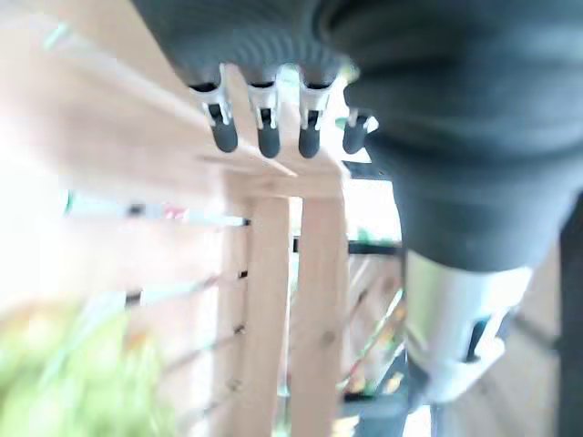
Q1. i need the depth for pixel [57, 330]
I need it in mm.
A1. about 182 mm

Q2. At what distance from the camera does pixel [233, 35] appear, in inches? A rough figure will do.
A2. about 3 in

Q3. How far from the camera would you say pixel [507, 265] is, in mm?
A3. about 79 mm

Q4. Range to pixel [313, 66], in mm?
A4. about 78 mm

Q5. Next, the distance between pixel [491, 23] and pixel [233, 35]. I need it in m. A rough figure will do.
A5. about 0.06 m

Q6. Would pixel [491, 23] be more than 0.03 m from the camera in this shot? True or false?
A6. true

